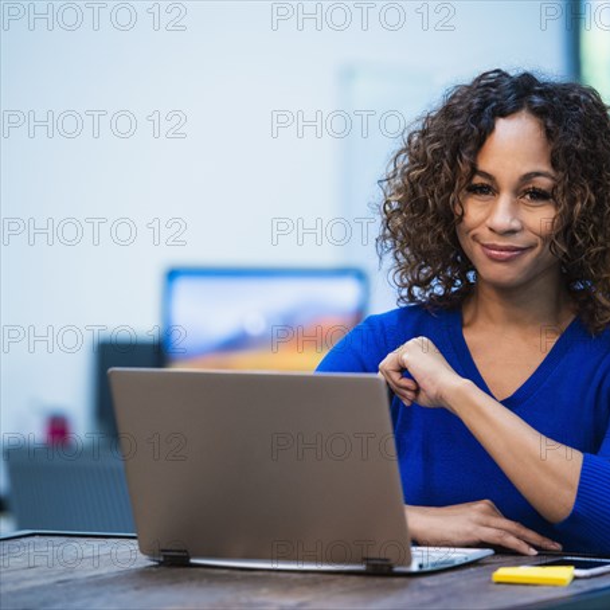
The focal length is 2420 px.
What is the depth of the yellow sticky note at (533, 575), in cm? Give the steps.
Edges: (491, 576), (574, 575)
Real size ≈ 9.0 cm
Size in the image = √((574 − 491)² + (576 − 575)²) = 83 px
Depth = focal length × real size / size in the image = 2420 × 9.0 / 83 = 262.4 cm
